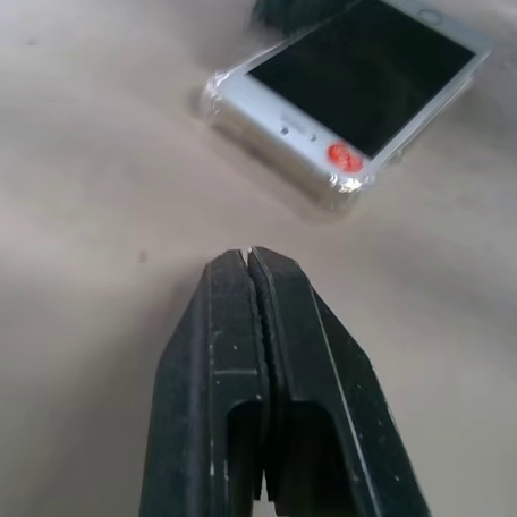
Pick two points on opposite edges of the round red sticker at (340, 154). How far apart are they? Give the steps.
Actual size: about 1.2 cm
Endpoints: (330, 145), (358, 170)
Size in pixels = sqrt((358 - 330)^2 + (170 - 145)^2) = 38 px
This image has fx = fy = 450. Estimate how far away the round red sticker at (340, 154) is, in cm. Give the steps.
Distance = focal length * actual size / size in pixels = 450 * 1.2 / 38 = 14.2 cm
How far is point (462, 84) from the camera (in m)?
0.169
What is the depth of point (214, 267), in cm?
9.1
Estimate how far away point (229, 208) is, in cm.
12.4
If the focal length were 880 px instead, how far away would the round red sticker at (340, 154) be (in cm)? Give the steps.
Distance = focal length * actual size / size in pixels = 880 * 1.2 / 38 = 27.8 cm
